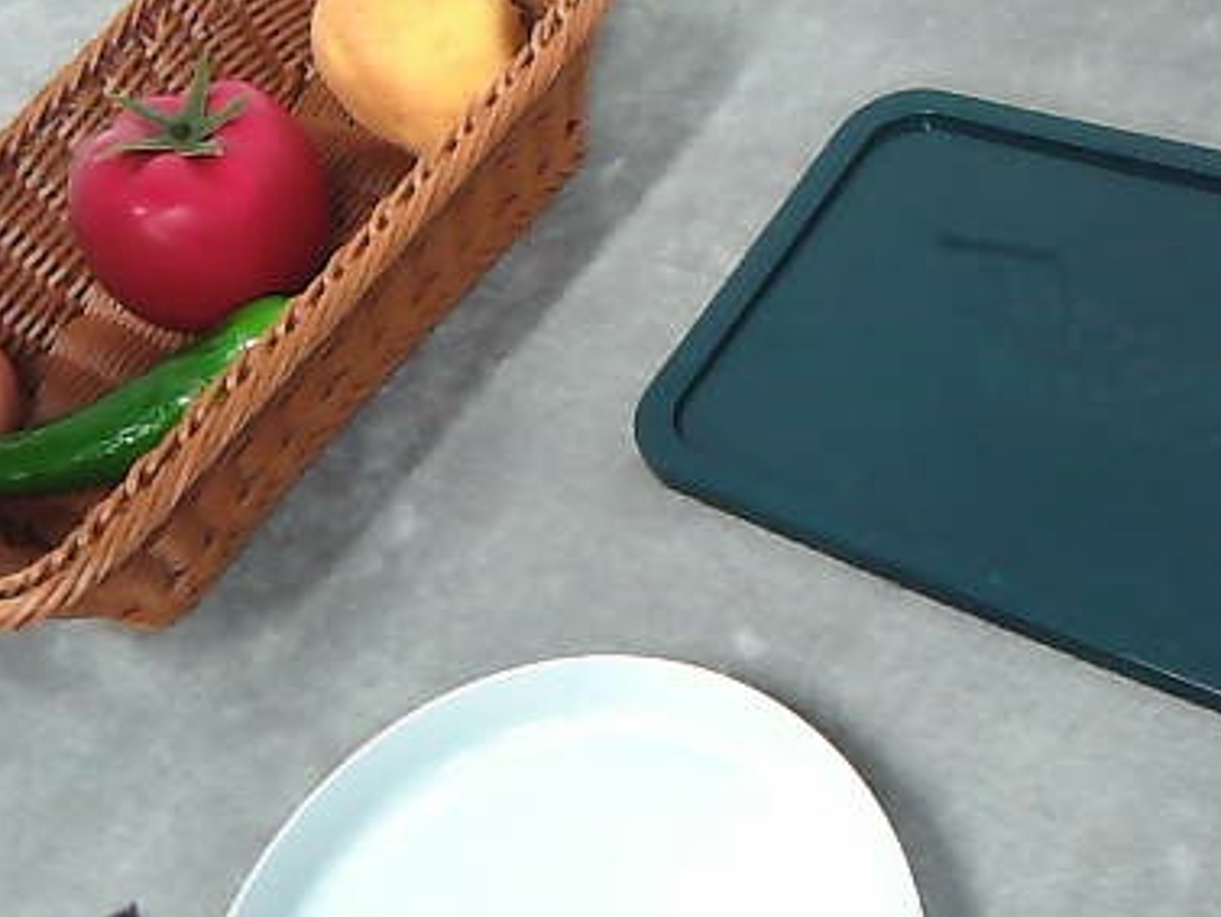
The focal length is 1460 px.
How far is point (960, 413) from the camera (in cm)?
40.9
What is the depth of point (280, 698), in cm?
43.4
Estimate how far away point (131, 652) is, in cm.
46.1
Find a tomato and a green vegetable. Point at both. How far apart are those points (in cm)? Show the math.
Tomato: at (202, 186), depth ≈ 45.7 cm
Green vegetable: at (95, 445), depth ≈ 45.9 cm
Difference in the image plane ≈ 8.8 cm
Depth difference = 45.9 - 45.7 = 0.2 cm
Total distance = sqrt(difference in the image plane^2 + depth difference^2) = sqrt(8.8^2 + 0.2^2) = 8.8 cm
